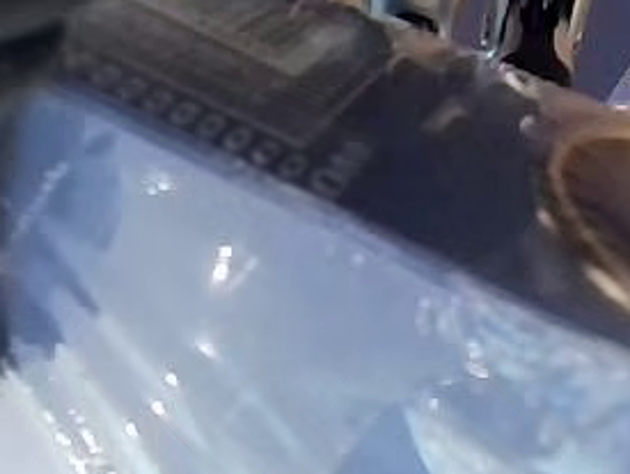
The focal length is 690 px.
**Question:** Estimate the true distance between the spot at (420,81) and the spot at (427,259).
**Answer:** ~3.6 centimetres

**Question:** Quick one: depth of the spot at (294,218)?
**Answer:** ~6.6 centimetres

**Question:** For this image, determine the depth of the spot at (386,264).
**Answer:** ~6.4 centimetres

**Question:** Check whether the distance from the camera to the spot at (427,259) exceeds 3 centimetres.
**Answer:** yes

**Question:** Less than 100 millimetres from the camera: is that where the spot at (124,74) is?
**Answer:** yes

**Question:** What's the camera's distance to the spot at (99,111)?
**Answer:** ~7.1 centimetres

